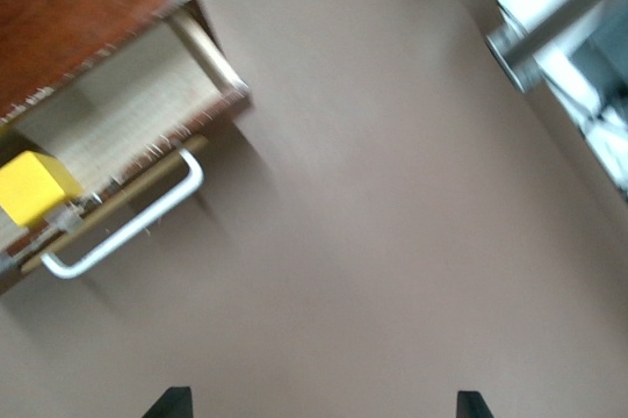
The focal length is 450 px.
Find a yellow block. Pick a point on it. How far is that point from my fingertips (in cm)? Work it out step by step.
Where the fingertips would meet: pixel (328, 402), depth ≈ 16.4 cm
Yellow block: pixel (27, 186), depth ≈ 39.1 cm
Ahead = object depth - fingertip depth = 39.1 - 16.4 = 22.7 cm
Right of the fingertips ≈ -28.0 cm
Down from the fingertips ≈ -10.6 cm
Total distance = √(ahead² + right² + down²) = √(22.7² + (-28.0)² + (-10.6)²) = 37.6 cm
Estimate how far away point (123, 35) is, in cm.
36.4
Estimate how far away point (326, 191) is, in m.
0.598
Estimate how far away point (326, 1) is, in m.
0.598
